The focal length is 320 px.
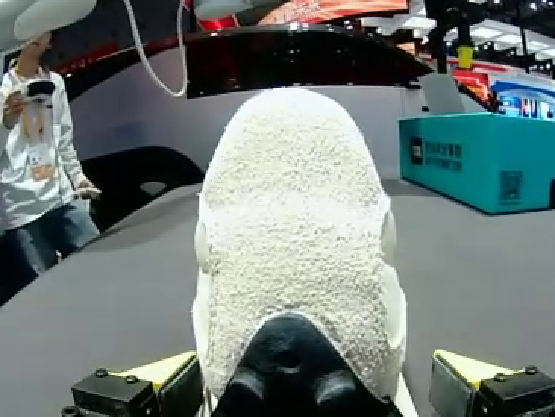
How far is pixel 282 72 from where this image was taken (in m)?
2.492

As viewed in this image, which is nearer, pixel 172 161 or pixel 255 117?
pixel 255 117

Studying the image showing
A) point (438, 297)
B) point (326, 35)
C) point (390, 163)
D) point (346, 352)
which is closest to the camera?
point (346, 352)

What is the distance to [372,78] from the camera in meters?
2.482

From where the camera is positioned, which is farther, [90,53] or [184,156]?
[90,53]

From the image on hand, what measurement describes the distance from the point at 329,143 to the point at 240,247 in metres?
0.032

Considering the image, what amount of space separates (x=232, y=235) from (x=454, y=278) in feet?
0.718

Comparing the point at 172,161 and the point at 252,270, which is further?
the point at 172,161

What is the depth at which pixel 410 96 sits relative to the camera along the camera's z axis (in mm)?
2488

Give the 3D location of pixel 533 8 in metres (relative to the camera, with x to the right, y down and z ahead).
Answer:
(5.354, -4.755, 4.390)

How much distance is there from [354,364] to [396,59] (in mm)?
2870

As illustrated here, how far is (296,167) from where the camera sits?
74mm

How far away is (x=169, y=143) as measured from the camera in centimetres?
259.1

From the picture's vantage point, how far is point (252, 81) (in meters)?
2.509

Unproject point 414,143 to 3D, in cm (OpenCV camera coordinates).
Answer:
(27.5, -13.9, 60.8)

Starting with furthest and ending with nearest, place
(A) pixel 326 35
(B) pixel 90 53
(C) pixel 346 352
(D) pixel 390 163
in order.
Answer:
(B) pixel 90 53
(D) pixel 390 163
(A) pixel 326 35
(C) pixel 346 352

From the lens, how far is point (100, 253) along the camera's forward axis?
1.340 feet

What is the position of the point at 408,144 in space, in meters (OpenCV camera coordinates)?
(0.276, -0.142, 0.641)

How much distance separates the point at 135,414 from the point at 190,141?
8.851 feet

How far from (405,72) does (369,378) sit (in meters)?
2.871

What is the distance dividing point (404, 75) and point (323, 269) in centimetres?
285.4

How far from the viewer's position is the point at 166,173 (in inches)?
104.19

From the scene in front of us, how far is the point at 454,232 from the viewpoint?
32.5cm
